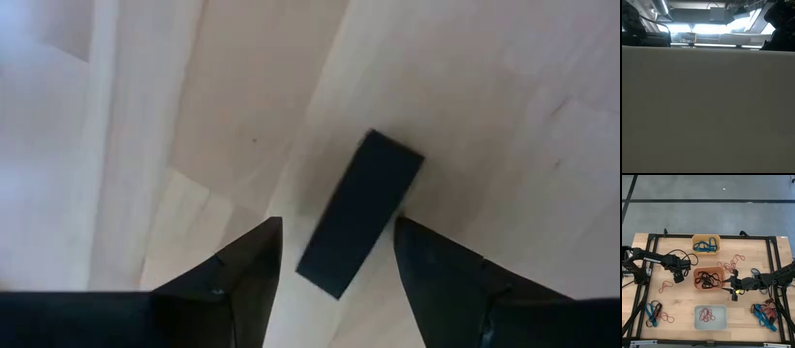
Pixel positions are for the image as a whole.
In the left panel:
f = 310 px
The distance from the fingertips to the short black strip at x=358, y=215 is 1 cm.
